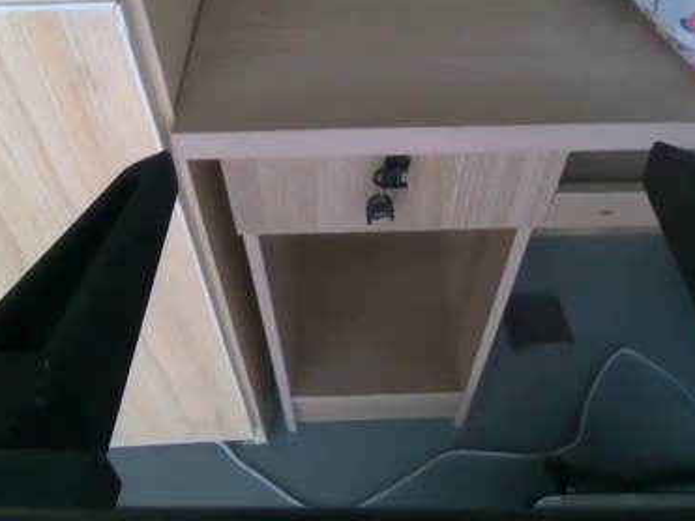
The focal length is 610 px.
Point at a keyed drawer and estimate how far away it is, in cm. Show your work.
Pixel: (476, 190)
Edge pixels: (231, 197), (554, 190)
Span in pixels = sqrt((554 - 231)^2 + (197 - 190)^2) = 323 px
True span ≈ 28.8 cm
Depth = focal length * true span / span in pixels = 610 * 28.8 / 323 = 54.4 cm
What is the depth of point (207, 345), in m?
0.698
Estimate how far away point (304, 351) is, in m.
0.967
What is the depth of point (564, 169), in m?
0.561
